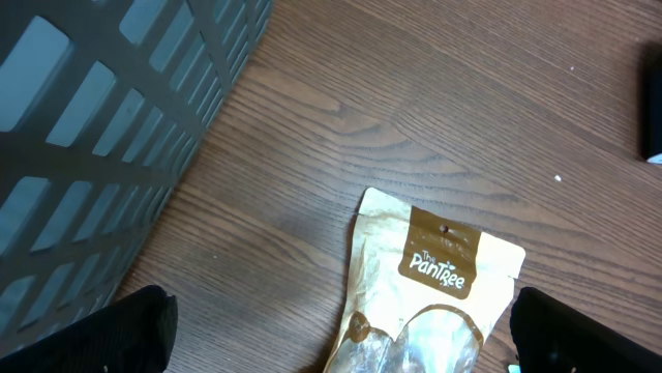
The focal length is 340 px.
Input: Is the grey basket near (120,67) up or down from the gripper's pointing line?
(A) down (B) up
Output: B
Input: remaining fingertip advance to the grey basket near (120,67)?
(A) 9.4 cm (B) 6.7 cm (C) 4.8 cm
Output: C
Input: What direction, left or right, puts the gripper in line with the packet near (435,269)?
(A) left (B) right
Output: B
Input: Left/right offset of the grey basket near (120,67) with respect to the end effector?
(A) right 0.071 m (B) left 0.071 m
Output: B
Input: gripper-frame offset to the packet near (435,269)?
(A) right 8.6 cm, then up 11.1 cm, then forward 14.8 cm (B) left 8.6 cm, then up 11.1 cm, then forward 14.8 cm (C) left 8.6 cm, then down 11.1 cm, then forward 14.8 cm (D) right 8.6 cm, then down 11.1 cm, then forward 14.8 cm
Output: D
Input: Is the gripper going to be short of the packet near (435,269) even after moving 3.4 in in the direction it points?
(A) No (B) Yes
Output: B
